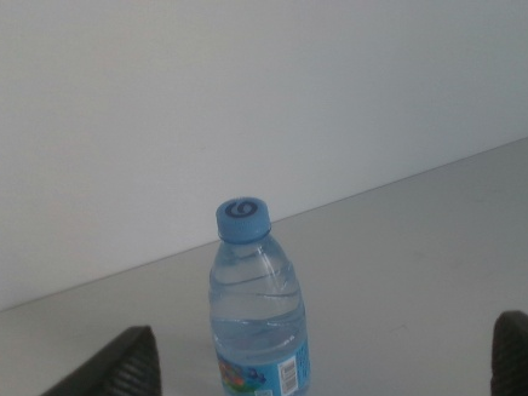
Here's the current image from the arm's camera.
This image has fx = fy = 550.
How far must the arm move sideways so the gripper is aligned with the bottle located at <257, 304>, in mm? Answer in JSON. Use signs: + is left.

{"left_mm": 39}

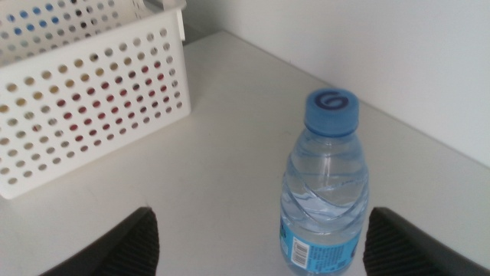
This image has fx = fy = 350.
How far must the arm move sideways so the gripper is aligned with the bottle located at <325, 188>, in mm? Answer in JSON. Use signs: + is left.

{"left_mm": -50}

